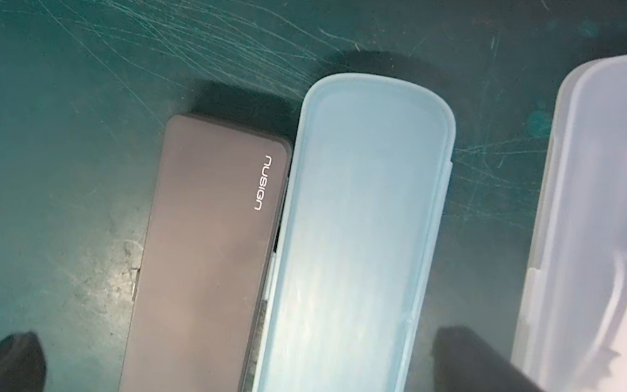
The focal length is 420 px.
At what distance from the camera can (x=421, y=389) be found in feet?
0.85

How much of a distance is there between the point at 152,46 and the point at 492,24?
18.0 centimetres

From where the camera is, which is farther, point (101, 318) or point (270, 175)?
point (101, 318)

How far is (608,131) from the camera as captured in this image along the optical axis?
0.22 metres

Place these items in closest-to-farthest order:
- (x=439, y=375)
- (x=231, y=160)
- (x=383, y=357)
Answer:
(x=439, y=375), (x=231, y=160), (x=383, y=357)

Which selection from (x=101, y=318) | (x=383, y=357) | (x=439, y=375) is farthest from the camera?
(x=101, y=318)

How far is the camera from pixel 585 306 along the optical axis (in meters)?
0.23

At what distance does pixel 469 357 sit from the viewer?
0.10 m

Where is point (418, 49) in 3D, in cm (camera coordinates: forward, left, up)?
(22.3, -5.2, 7.1)

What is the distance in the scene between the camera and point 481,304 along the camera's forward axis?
0.25 meters

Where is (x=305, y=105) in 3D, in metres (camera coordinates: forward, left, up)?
(0.216, 0.005, 0.044)

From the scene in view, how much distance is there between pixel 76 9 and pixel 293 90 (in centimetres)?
14.2

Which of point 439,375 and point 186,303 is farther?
point 186,303

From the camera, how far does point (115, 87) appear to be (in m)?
0.23

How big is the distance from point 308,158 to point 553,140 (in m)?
0.12

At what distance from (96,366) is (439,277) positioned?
0.22 metres

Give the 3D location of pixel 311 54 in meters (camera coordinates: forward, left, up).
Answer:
(0.225, 0.002, 0.072)

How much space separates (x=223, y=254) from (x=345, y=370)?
0.277ft

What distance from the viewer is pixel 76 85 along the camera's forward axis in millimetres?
234

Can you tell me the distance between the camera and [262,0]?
8.66 inches

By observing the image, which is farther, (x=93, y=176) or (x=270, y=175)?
(x=93, y=176)

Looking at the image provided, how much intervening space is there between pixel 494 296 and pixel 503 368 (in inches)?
6.25

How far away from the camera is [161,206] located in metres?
0.22
